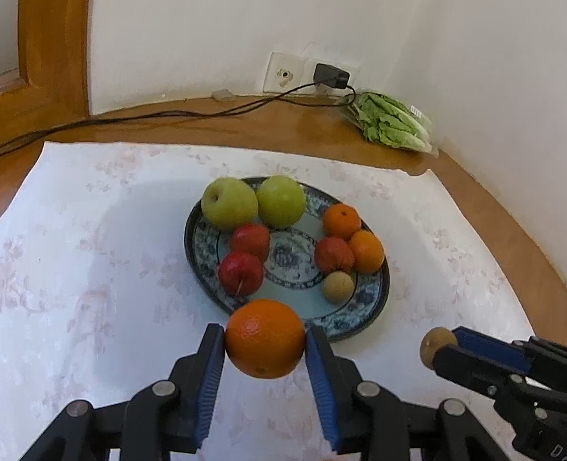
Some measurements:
the camera and point column 178, row 268 less than 460 mm apart?
[A] Yes [B] No
[A] Yes
At what distance from the camera does the plate at column 375, row 309 appear?
[A] 215 mm [B] 108 mm [C] 428 mm [D] 54 mm
[A] 215 mm
Looking at this photo, what's the depth of the cloth at column 258, row 456?
[A] 270 mm [B] 132 mm
[B] 132 mm
Please determine how far apart the cloth at column 258, row 456 and the plate at column 375, row 309 are.
[A] 291 mm [B] 138 mm [C] 65 mm
[B] 138 mm
